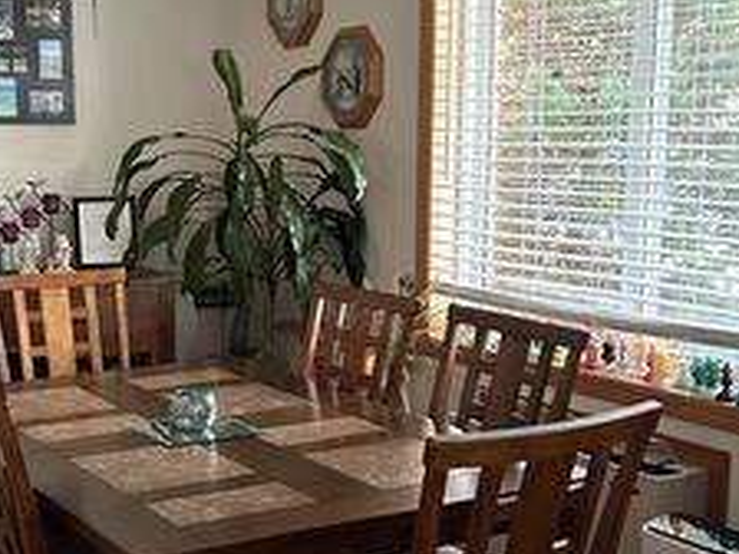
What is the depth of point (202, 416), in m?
2.718
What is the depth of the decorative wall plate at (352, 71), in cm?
428.9
